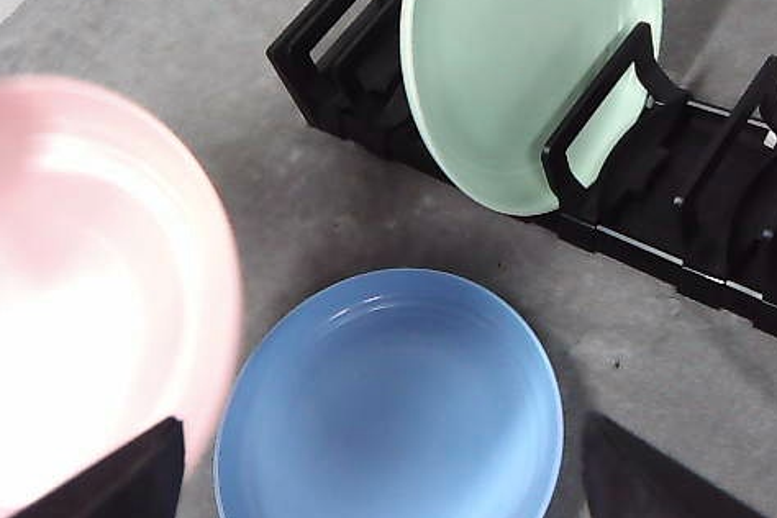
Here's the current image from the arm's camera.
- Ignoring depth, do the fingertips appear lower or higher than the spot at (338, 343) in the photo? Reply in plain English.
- The fingertips are lower in the photo.
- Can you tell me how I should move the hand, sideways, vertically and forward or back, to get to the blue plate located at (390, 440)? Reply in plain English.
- 1 centimetre right, 17 centimetres down and 25 centimetres forward in the gripper frame.
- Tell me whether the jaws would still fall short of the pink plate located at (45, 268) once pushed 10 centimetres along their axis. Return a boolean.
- True
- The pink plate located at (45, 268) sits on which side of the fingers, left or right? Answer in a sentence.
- I'm going with left.
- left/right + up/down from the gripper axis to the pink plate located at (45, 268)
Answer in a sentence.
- The in-plane displacement from the gripper axis to the pink plate located at (45, 268) amounts to 14 centimetres left and 5 centimetres down.
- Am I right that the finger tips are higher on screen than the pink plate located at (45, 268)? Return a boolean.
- False.
